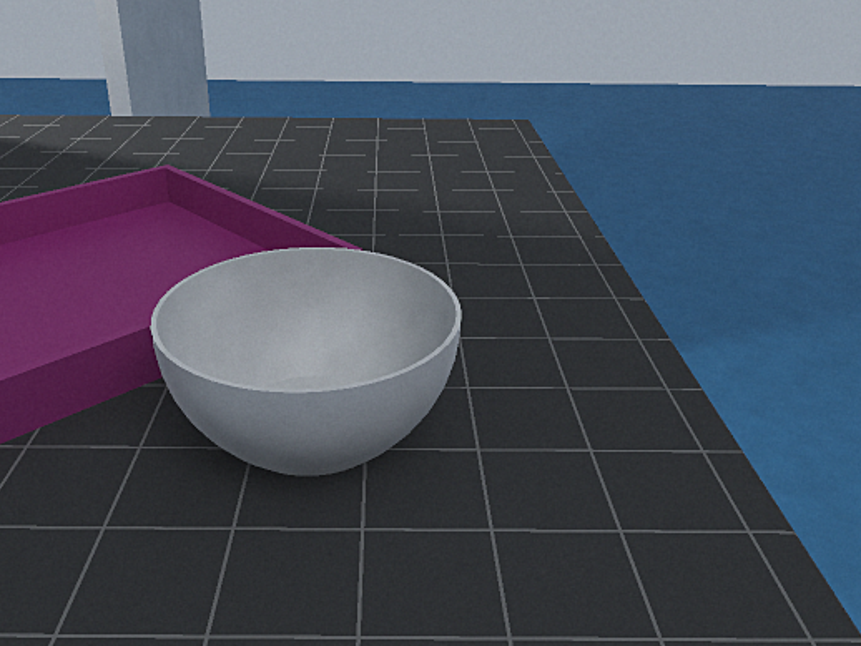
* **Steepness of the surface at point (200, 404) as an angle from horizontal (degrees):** 81°
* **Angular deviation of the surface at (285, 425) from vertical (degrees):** 9°
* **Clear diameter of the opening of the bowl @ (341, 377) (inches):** 4.8 inches
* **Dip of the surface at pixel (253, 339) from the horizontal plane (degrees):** 58°
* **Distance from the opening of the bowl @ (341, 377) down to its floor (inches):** 2.2 inches
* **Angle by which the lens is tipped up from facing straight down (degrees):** 61°
